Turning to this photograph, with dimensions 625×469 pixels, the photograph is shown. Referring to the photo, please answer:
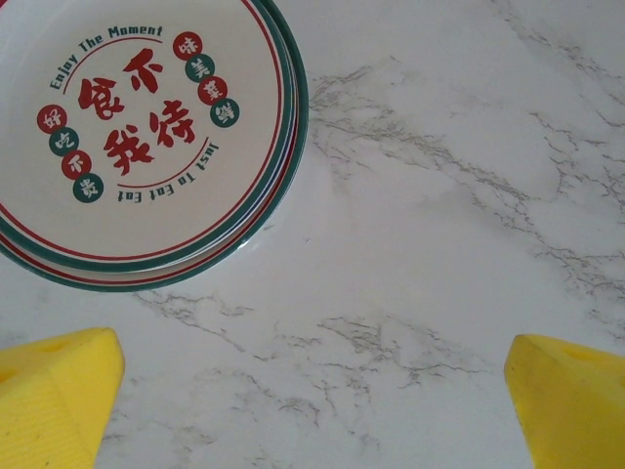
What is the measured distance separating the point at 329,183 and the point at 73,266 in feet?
0.480

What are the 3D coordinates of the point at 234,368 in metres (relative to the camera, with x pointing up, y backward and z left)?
(-0.081, -0.227, 0.046)

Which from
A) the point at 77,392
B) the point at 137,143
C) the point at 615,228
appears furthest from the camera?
the point at 615,228

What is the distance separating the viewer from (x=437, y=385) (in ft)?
0.745

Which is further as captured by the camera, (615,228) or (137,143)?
(615,228)

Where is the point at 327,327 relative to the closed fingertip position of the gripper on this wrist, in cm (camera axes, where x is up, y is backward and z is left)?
(-2.7, -13.4, -0.9)

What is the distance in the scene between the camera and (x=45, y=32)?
0.213 metres

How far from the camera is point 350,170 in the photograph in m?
0.234

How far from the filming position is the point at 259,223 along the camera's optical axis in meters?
0.202

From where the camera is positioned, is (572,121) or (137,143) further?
(572,121)

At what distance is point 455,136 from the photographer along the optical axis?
235mm

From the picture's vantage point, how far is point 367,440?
0.739 feet

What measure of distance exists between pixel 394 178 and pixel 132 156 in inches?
5.96

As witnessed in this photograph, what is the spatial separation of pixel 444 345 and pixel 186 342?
0.155 m

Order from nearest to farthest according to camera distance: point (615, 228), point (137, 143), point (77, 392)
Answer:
point (77, 392) → point (137, 143) → point (615, 228)

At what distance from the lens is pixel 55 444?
7.3 centimetres

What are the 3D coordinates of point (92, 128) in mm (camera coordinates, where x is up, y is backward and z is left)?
(58, -210, 121)

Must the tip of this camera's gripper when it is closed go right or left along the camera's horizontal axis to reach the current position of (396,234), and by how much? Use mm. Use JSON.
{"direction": "right", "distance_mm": 51}

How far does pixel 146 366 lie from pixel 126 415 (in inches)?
1.23

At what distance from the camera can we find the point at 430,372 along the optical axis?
22.7cm

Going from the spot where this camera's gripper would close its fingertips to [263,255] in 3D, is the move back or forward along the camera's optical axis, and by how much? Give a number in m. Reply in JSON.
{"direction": "forward", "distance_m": 0.136}

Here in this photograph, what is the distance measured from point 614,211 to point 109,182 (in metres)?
0.299

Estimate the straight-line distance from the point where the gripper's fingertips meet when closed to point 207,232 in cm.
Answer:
12.1

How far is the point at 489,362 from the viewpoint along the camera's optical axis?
22.8cm

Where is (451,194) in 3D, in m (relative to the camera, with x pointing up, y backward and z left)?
(0.023, -0.233, -0.086)

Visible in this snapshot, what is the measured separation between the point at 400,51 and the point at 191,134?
0.455ft
